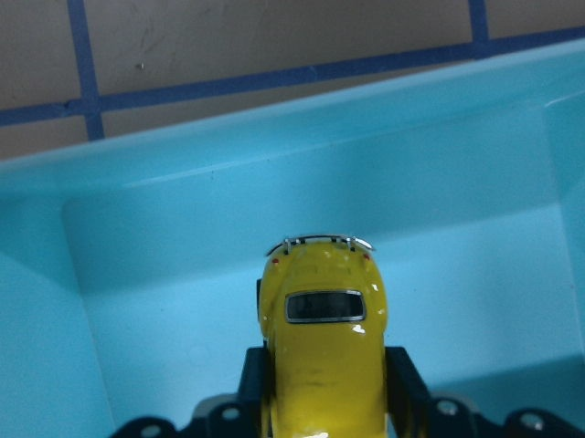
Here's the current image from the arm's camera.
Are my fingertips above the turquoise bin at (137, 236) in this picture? No.
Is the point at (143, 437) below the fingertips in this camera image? Yes.
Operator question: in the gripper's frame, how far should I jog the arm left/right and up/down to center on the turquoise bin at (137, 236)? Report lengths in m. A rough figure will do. Move the gripper 0.11 metres left and 0.04 metres up.
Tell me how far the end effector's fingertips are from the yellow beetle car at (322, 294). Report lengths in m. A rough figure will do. 0.04 metres from the fingertips.
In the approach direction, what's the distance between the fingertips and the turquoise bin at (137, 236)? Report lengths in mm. Close to 102 millimetres.
